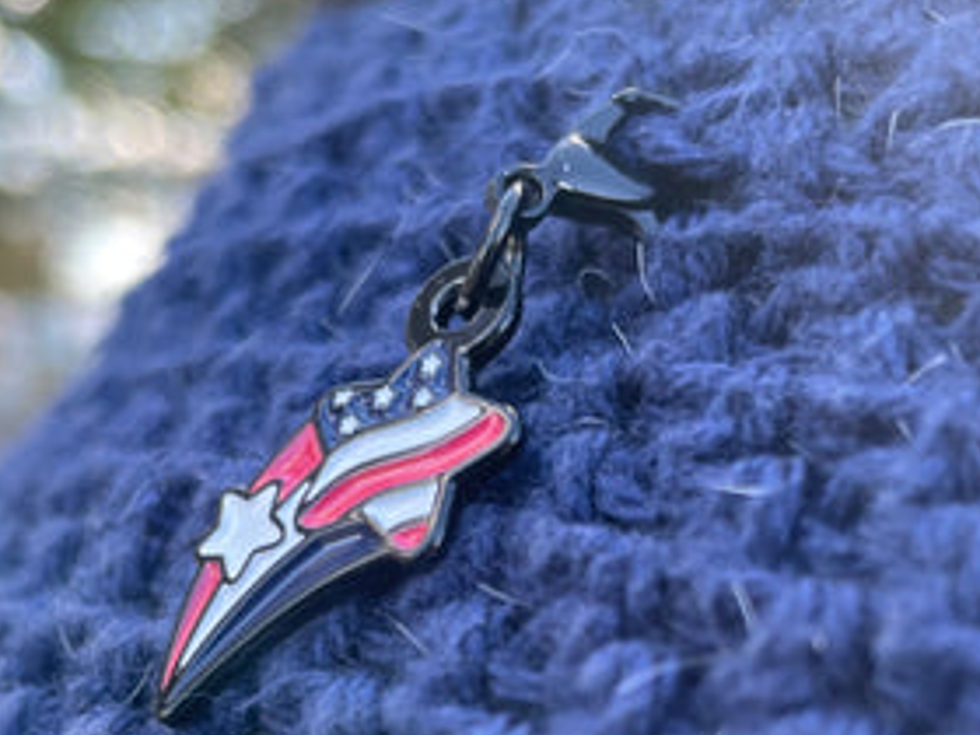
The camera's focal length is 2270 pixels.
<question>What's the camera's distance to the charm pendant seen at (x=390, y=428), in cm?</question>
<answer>About 11 centimetres from the camera.</answer>
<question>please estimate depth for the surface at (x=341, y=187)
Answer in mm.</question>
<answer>Estimated at 131 millimetres.</answer>
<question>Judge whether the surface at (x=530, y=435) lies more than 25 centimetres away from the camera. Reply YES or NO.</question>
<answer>NO</answer>
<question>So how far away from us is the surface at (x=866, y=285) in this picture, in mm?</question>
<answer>Estimated at 105 millimetres.</answer>
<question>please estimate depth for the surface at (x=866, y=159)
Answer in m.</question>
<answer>It's about 0.11 metres away.</answer>
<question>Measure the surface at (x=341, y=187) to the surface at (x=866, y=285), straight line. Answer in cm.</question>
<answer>I get 4 centimetres.</answer>
